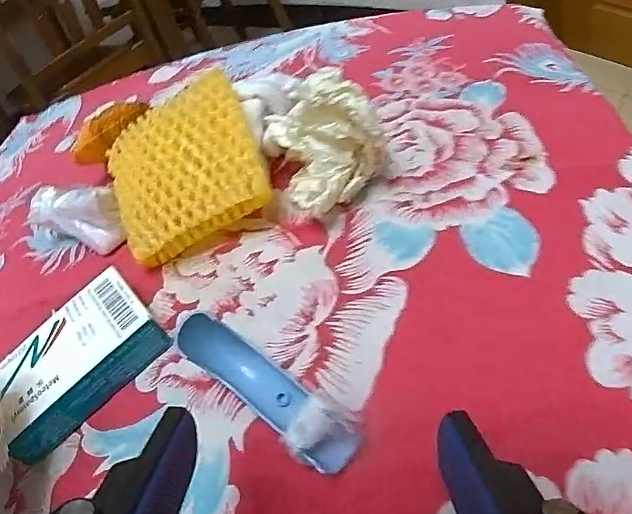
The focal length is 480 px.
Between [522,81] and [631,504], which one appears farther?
[522,81]

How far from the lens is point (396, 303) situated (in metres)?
0.18

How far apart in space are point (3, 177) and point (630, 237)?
0.50 metres

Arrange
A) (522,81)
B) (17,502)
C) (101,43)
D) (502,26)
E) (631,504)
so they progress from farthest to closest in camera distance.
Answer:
(101,43) → (502,26) → (522,81) → (17,502) → (631,504)

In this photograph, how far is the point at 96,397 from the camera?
0.18 metres

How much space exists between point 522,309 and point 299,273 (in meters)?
0.09

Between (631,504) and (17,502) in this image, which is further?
(17,502)

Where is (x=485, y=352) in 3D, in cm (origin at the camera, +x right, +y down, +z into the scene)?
(6.0, 3.3, 15.9)

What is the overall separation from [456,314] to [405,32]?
0.28 m

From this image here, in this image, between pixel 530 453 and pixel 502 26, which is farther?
pixel 502 26

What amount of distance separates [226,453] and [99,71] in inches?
47.08

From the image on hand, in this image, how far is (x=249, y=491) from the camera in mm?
145

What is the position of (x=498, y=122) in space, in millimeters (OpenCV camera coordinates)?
(102, -77, 248)

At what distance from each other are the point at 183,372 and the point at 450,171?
0.16 metres

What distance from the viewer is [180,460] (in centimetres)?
10.1

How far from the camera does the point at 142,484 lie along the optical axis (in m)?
0.08

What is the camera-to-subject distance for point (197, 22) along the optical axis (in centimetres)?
155.0

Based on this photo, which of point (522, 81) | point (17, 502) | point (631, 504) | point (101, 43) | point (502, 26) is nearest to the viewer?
point (631, 504)

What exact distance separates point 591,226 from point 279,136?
15.1 cm

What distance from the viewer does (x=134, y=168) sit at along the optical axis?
0.757 ft

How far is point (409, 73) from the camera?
311 millimetres

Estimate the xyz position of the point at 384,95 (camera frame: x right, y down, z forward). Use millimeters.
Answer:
(44, -105, 295)

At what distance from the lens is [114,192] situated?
0.807 ft
